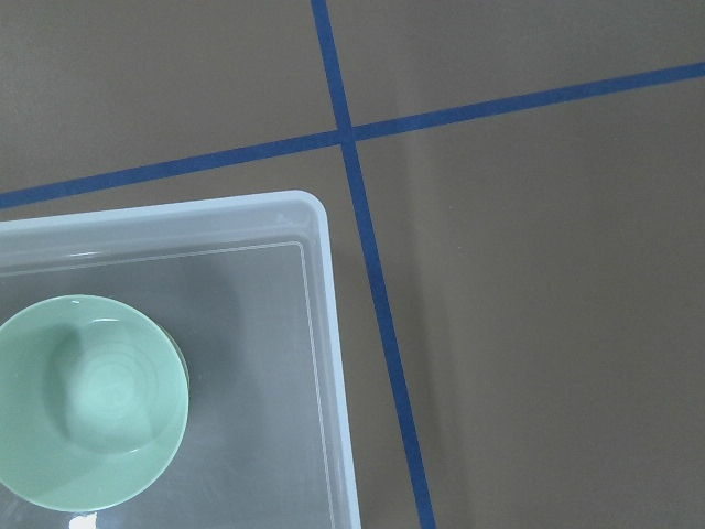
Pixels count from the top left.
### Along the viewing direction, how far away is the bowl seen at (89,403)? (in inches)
It's about 12.7in away.

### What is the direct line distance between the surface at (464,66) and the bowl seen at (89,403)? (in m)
Estimated: 0.328m.

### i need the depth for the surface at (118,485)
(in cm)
Somewhere near 29.6cm.

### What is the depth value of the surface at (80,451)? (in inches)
Roughly 12.5in.

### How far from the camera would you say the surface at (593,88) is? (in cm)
I'd say 35.0cm.

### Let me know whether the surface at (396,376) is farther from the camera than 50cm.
nope

